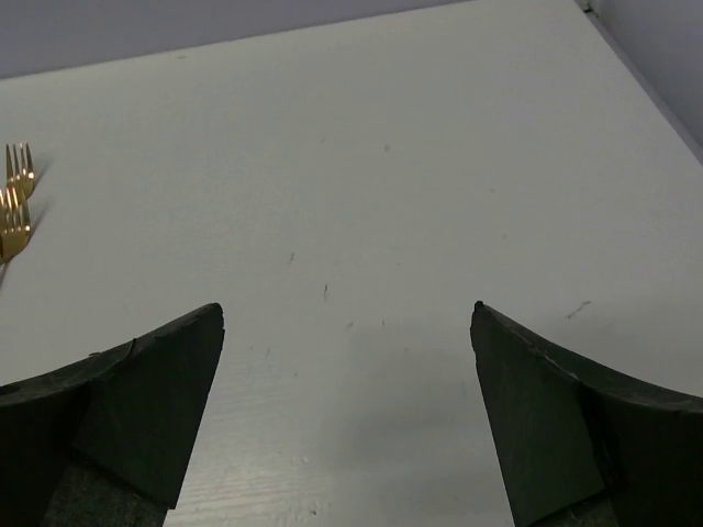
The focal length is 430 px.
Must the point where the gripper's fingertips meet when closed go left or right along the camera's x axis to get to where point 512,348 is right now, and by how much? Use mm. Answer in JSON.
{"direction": "right", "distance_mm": 43}

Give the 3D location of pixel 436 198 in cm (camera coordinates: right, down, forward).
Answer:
(5.3, -4.4, 30.3)

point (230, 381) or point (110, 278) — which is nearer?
point (230, 381)

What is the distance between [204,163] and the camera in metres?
0.352

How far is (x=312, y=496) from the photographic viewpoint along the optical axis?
20.9 cm

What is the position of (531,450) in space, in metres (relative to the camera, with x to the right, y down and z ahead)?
(0.038, 0.042, 0.095)

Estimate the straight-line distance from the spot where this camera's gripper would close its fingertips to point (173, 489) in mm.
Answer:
71

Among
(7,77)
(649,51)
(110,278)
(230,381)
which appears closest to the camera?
(230,381)

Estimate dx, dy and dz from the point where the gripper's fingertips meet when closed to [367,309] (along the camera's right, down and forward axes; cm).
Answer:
(0.9, 1.1, 11.3)

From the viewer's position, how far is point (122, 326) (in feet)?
0.903

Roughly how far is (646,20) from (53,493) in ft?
1.666

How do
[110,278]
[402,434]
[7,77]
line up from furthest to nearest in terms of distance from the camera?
[7,77] → [110,278] → [402,434]

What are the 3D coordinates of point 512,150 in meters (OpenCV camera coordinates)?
(0.113, -0.082, 0.320)

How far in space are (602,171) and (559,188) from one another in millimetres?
35

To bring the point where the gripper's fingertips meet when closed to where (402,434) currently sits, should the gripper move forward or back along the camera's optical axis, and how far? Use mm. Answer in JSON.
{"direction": "forward", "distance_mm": 71}

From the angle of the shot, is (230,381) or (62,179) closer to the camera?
(230,381)

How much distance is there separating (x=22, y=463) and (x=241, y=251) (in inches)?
9.45

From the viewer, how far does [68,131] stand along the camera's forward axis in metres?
0.398

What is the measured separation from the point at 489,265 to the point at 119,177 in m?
0.302

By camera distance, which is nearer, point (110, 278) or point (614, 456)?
point (614, 456)

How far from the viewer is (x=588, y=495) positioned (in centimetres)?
7.1

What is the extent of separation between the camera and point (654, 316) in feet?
0.783

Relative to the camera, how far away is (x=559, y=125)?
1.078 ft

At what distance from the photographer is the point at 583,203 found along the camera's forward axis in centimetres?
28.6

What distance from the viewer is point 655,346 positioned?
230mm

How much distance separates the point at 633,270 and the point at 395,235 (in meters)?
0.145

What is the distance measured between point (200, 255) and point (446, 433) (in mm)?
198
